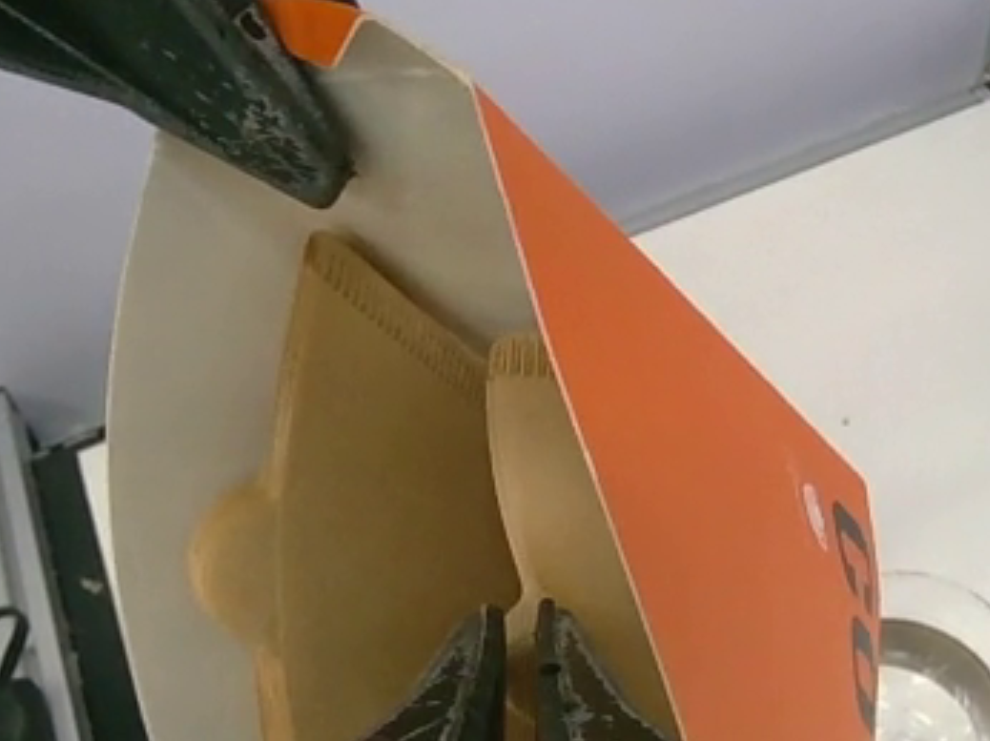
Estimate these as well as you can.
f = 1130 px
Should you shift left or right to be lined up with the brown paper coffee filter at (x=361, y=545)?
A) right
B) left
B)
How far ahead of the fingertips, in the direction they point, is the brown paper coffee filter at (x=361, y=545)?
0.6 in
